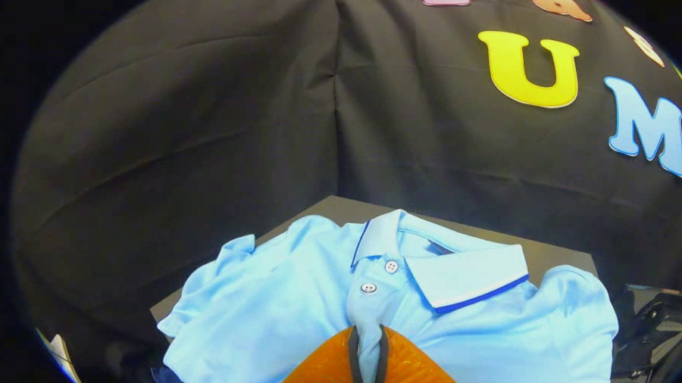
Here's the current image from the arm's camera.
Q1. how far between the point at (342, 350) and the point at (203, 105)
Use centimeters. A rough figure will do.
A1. about 71 centimeters

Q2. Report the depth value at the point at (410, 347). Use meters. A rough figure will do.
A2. about 0.09 meters

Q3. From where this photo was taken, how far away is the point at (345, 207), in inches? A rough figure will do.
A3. about 14 inches

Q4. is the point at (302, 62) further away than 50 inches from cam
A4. no

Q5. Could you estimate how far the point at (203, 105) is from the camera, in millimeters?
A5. about 567 millimeters

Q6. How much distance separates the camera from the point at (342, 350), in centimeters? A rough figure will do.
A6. about 10 centimeters

